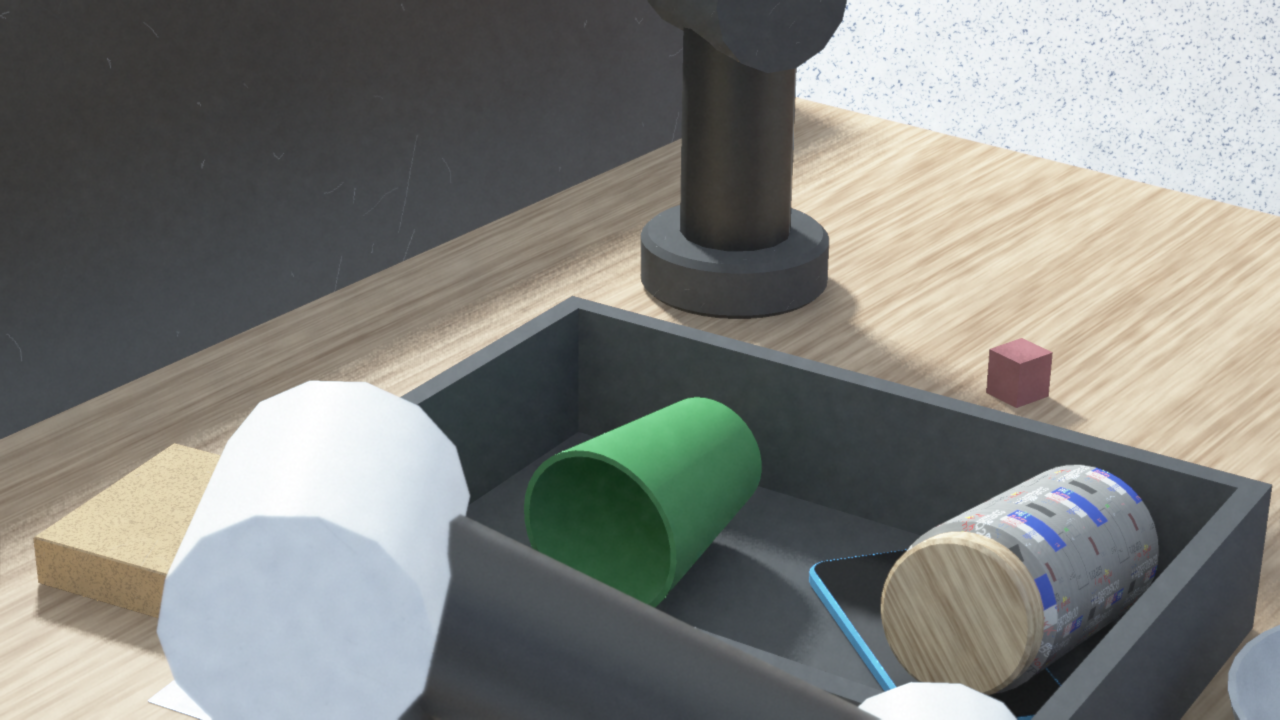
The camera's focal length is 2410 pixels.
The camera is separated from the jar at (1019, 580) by 96.4 cm.
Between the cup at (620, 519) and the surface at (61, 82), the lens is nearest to the cup at (620, 519).
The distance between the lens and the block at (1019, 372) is 131.1 cm.
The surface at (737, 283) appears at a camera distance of 141.1 cm.
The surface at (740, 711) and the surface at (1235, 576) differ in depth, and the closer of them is the surface at (740, 711).
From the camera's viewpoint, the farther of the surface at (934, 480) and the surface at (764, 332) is the surface at (764, 332).
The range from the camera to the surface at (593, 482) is 114.5 cm.
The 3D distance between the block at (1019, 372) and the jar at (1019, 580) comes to 36.0 cm.
